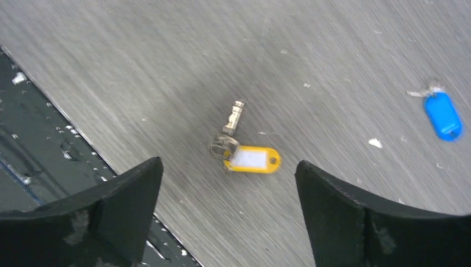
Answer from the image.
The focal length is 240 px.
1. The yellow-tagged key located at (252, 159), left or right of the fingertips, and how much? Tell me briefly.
Just about 21 mm right.
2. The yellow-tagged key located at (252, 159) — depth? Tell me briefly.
About 207 mm from the camera.
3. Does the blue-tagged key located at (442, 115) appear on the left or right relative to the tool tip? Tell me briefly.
For the blue-tagged key located at (442, 115), it's right.
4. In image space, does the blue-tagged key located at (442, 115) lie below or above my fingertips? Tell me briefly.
In the photo, the blue-tagged key located at (442, 115) is above the fingertips.
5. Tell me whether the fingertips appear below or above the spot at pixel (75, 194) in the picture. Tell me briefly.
In the picture, the fingertips are above the spot at pixel (75, 194).
